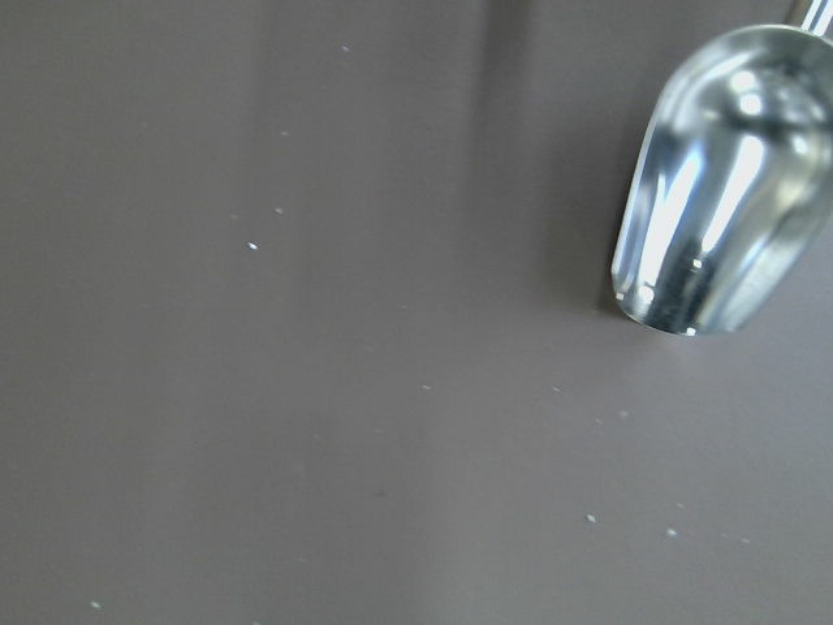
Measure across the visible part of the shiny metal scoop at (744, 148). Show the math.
Actual size ≈ 14.7 cm
Endpoints: (695, 333), (777, 26)
Apparent size = √((777 - 695)² + (333 - 26)²) = 318 px
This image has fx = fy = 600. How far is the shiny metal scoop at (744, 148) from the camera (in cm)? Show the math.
Depth = focal length × actual size / apparent size = 600 × 14.7 / 318 = 27.7 cm
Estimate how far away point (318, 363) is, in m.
0.311
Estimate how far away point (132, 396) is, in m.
0.313
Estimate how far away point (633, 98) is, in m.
0.318
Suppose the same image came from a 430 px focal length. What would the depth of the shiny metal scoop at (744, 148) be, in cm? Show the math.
Depth = focal length × actual size / apparent size = 430 × 14.7 / 318 = 19.9 cm
